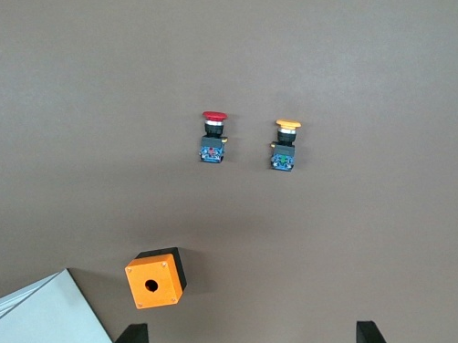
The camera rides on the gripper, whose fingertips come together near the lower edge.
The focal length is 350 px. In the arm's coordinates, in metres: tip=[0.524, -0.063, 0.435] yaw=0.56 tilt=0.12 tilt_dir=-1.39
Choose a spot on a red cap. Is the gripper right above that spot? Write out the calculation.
Red cap: at (212, 116)
Spot straight below the gripper: (278, 175)
Gap right in the picture ≈ -0.102 m
Gap up in the picture ≈ 0.098 m
Picture right, in the arm's axes = (cos(yaw), sin(yaw)) = (cos(0.56), sin(0.56)) = (0.847, 0.531)
Picture up, in the arm's axes = (-sin(yaw), cos(yaw)) = (-0.531, 0.847)
Move = gap right × picture right + gap up × picture up = -0.102 × (0.847, 0.531) + 0.098 × (-0.531, 0.847) = (-0.138, 0.029) m
Target = tip + move = (0.524, -0.063) + (-0.138, 0.029) = (0.386, -0.034) m
Length of the move = √((-0.138)² + 0.029²) = 0.141 m
Lined up (within 0.02 m)? 0.141 ≥ 0.02, so no
